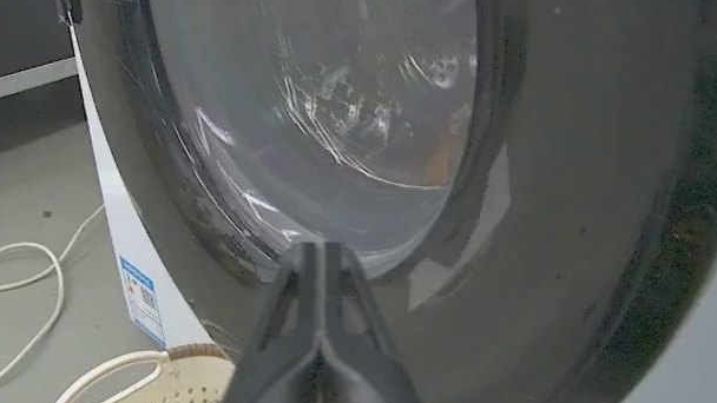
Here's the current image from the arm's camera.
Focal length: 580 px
Q: Could you estimate how far the spot at pixel (x=550, y=140) is from the camera?
A: 24.4 centimetres
Q: Could you estimate how far the door at (x=593, y=163) is from the camera?
A: 23.4 centimetres
Q: Could you estimate how far the spot at pixel (x=66, y=299) is from the camera?
A: 80.4 centimetres
Q: Could you estimate how far the spot at pixel (x=218, y=276) is from the camera?
A: 45.3 centimetres
Q: Could you estimate how far the spot at pixel (x=670, y=258) is from the camera?
A: 22.3 centimetres
Q: Could you estimate how far the spot at pixel (x=523, y=261) is from the camera?
A: 27.1 centimetres
Q: Depth estimate for the spot at pixel (x=508, y=306), please.
A: 28.4 centimetres
